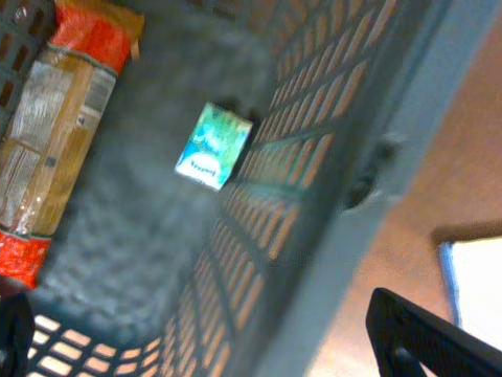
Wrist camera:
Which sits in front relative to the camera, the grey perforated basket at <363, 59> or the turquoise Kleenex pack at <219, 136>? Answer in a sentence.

Measured from the camera, the closer of the grey perforated basket at <363, 59> and the turquoise Kleenex pack at <219, 136> is the grey perforated basket.

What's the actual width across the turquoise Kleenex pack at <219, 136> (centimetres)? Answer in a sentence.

The estimated width of the turquoise Kleenex pack at <219, 136> is 4.9 cm.

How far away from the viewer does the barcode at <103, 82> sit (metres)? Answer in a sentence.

The camera is separated from the barcode at <103, 82> by 0.330 m.

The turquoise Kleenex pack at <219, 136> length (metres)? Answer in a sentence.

Along its longest axis, the turquoise Kleenex pack at <219, 136> measures 0.073 m.

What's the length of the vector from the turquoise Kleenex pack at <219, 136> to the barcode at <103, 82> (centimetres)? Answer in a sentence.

The distance separating the turquoise Kleenex pack at <219, 136> and the barcode at <103, 82> is roughly 12.5 cm.

